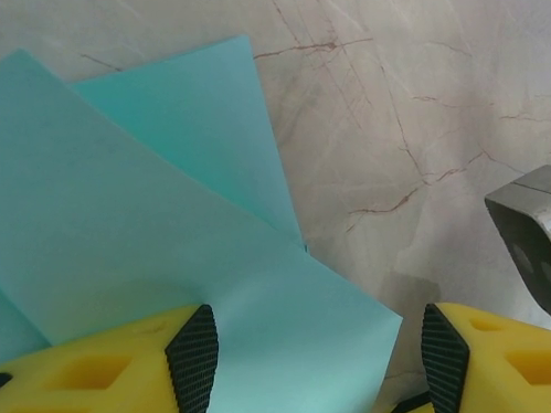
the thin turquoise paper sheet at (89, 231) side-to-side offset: Left by 0.040 metres
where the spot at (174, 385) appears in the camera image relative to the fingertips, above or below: Below
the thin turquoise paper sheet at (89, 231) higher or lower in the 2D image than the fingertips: Higher
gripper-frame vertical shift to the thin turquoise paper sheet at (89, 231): Up by 0.028 metres
